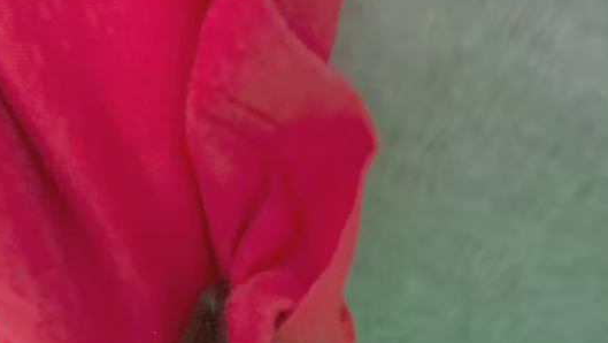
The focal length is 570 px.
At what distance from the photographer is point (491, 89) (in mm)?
101

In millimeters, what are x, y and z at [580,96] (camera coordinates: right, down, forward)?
(45, -12, 101)

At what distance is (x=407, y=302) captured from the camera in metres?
0.106

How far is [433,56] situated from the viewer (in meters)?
0.101

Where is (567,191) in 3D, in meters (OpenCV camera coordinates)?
(0.044, 0.003, 0.103)

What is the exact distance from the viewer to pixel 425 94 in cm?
10.2

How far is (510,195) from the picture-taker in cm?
10.3

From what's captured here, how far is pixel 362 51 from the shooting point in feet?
0.333

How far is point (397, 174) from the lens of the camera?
0.339 feet

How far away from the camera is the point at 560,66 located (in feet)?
0.330

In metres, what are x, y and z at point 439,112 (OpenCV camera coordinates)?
(0.023, -0.010, 0.102)

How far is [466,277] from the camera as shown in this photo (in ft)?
0.343
